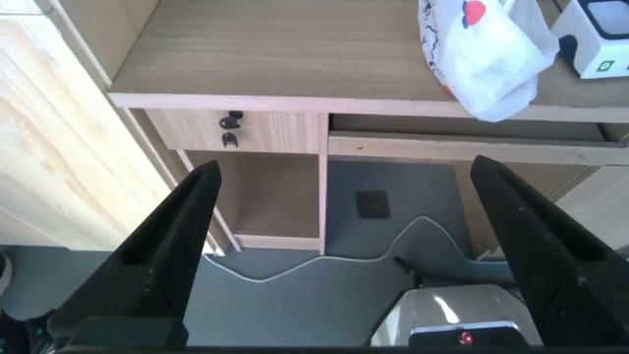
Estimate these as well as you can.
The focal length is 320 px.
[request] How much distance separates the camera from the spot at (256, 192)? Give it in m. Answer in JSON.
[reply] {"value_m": 1.051}
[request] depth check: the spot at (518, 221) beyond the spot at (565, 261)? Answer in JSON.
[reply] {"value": true}
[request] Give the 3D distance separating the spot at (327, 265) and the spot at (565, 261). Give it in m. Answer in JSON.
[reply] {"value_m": 0.990}
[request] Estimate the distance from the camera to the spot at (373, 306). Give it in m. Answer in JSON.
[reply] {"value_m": 0.981}
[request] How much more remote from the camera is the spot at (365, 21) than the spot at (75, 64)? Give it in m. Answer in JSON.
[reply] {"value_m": 0.137}
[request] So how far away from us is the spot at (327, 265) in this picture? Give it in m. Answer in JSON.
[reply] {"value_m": 1.045}
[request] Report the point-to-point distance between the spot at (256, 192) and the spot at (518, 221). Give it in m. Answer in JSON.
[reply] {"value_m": 0.983}
